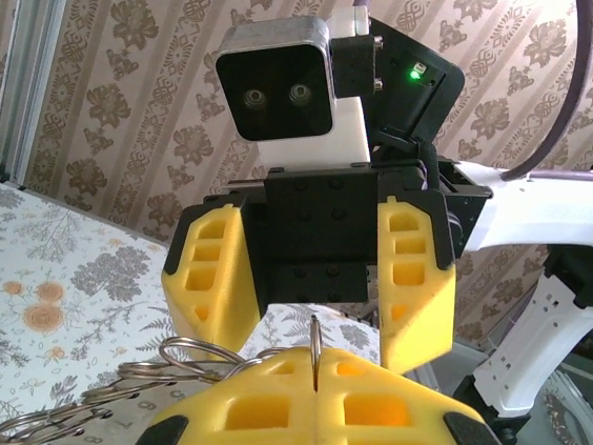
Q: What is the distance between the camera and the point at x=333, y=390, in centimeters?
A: 7.1
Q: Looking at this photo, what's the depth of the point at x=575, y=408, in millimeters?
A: 898
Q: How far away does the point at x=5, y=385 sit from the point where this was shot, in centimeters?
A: 40.5
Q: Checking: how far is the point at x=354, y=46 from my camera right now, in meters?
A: 0.148
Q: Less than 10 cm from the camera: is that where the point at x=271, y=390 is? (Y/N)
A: Y.
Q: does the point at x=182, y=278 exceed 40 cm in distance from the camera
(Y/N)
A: N.
